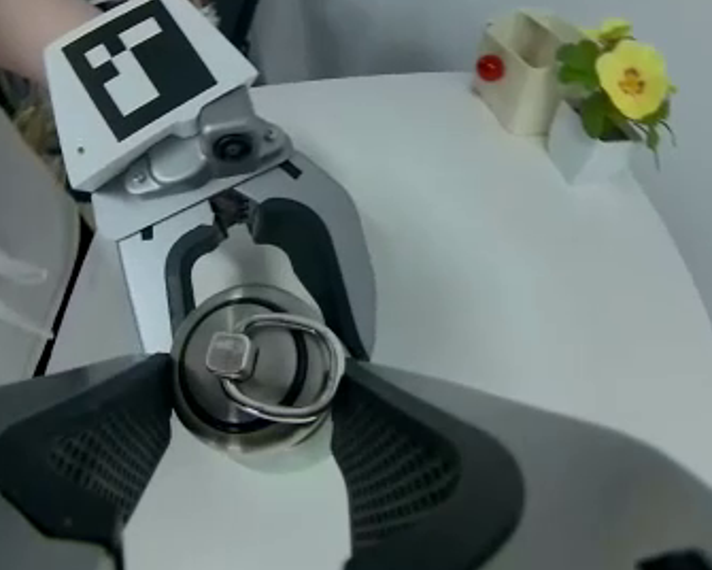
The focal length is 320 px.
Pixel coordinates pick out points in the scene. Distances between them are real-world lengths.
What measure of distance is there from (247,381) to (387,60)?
92.2 centimetres

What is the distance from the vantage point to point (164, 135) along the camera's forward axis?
0.105 metres

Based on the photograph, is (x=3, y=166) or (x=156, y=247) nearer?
(x=156, y=247)

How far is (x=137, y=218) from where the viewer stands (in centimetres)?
12.1

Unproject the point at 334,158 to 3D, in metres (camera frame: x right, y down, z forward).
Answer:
(-0.018, -0.132, 0.322)

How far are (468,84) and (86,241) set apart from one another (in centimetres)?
52.4

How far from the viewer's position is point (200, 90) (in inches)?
4.05

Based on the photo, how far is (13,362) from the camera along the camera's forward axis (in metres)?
0.169

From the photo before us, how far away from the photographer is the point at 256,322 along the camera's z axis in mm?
97

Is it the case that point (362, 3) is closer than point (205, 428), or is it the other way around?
point (205, 428)

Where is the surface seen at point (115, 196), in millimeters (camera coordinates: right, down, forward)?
(-110, -37, 117)

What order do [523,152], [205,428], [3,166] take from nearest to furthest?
[205,428] < [3,166] < [523,152]

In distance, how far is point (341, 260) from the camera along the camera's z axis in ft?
0.500

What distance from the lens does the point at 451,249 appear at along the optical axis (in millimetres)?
284

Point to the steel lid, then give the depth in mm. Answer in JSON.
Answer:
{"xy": [249, 373], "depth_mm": 92}

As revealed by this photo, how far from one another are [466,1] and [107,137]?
713 mm

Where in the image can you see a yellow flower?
(628,77)

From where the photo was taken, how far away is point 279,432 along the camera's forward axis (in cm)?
9.3

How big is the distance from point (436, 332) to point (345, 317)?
0.409 ft
